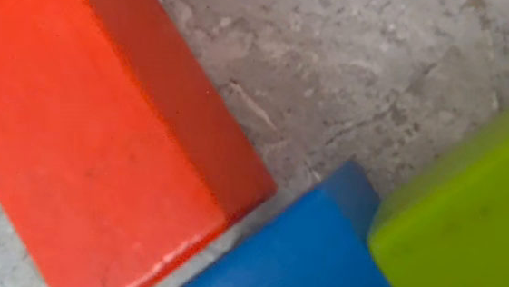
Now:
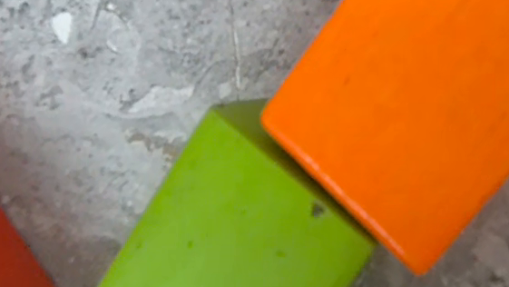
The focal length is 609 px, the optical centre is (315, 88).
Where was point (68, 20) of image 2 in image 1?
out of view
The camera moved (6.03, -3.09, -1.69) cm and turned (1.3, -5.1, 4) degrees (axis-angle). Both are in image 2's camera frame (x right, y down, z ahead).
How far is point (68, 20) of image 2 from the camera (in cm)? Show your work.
Same point in image 1: out of view, so can't triangulate
Depth ≈ 12.8 cm
